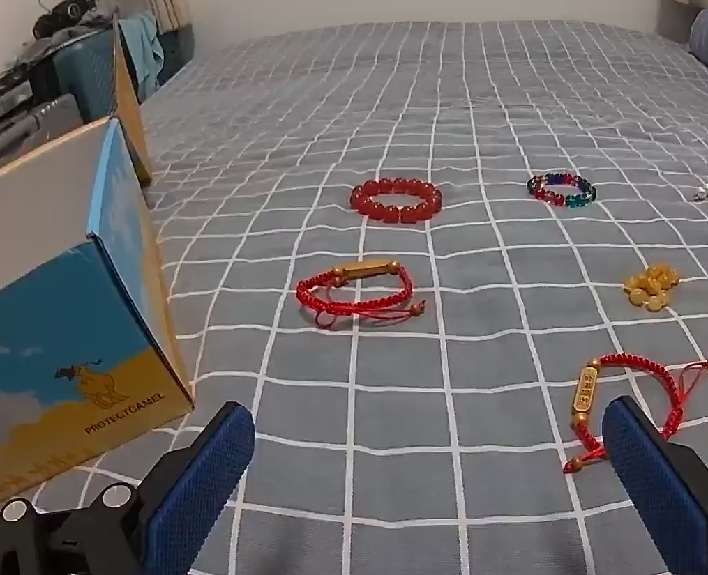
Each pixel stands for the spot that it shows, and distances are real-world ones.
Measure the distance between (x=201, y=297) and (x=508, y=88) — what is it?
24.10 inches

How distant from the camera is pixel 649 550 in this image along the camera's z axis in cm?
11.6

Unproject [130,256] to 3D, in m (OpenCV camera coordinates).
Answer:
(-0.123, -0.017, 0.212)

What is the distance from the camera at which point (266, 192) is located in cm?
40.6

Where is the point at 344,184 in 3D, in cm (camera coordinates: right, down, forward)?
(-1.1, -9.6, 39.5)

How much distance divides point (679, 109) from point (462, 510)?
760 millimetres

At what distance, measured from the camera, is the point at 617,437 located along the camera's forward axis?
88 millimetres

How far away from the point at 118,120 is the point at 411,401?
337 mm

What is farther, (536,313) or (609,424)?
(536,313)

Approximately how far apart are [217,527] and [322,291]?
157 mm

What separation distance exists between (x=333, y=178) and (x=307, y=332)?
8.19 inches

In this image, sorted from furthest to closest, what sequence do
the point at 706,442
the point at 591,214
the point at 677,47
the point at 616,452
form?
1. the point at 677,47
2. the point at 591,214
3. the point at 706,442
4. the point at 616,452

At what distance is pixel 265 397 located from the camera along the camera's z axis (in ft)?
0.710

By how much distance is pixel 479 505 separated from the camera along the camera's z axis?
0.156 meters

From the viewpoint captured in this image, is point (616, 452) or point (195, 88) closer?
point (616, 452)

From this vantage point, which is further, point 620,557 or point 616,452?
point 620,557

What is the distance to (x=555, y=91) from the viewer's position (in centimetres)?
62.4

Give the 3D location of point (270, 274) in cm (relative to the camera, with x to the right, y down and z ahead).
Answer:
(-5.8, -0.9, 29.7)

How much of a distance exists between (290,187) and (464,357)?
0.257 metres

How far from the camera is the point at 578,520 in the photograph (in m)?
0.138

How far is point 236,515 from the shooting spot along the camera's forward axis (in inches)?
6.52

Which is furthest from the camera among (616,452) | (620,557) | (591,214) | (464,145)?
(464,145)

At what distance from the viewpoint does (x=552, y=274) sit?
0.253 meters
